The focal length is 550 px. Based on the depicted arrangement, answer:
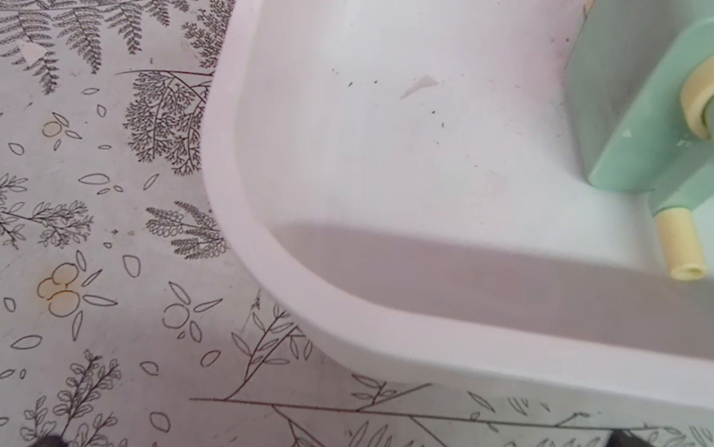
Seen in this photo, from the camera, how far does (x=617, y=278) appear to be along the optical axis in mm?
185

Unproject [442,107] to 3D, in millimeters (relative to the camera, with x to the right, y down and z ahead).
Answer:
(34, -44, 215)

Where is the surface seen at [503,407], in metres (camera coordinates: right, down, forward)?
(0.042, 0.048, 0.168)

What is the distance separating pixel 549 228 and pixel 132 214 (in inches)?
5.79

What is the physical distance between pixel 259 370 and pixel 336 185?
0.209 ft

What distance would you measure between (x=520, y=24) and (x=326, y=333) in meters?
0.185

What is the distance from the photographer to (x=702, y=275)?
0.177 meters

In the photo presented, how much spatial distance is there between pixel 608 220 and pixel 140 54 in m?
0.201

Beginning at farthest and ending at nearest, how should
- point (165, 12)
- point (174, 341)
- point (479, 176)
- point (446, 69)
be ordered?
point (165, 12) → point (446, 69) → point (479, 176) → point (174, 341)

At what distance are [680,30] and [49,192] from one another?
0.212 m

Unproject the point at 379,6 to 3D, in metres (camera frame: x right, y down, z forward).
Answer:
(0.010, -0.094, 0.243)

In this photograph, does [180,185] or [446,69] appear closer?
[180,185]

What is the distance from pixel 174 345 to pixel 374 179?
84 millimetres

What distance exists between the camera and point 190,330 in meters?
0.178

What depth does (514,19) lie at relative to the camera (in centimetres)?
24.0

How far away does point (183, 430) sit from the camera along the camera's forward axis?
16.5 centimetres

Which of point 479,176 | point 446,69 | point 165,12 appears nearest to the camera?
point 479,176

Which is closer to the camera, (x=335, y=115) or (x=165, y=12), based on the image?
(x=335, y=115)

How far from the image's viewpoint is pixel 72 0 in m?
0.253

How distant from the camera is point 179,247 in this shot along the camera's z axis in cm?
19.1

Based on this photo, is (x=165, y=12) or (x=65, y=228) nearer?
(x=65, y=228)

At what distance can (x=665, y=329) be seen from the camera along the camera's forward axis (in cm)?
17.8

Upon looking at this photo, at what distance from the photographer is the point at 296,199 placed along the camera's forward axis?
0.194m
